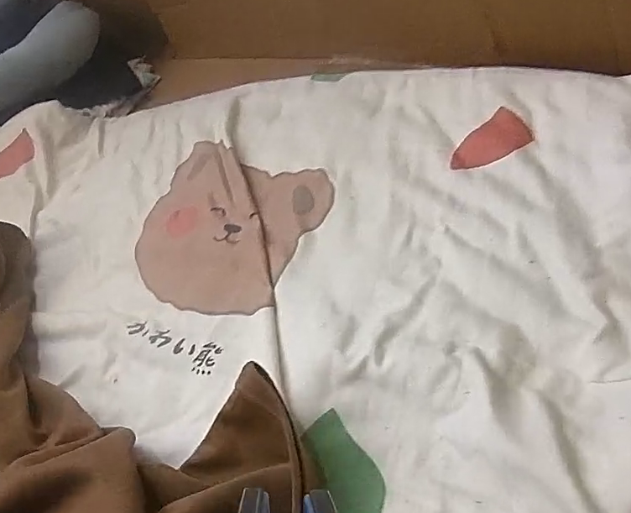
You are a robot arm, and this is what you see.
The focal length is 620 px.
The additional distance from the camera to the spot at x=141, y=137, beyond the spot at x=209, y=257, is 175 millimeters.
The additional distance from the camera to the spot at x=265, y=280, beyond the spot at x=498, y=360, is 119 millimeters.
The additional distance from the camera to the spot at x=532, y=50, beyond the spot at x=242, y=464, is 169 millimeters.
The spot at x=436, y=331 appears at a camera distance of 377 millimeters.
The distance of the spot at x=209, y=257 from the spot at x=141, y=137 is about 248 millimeters.
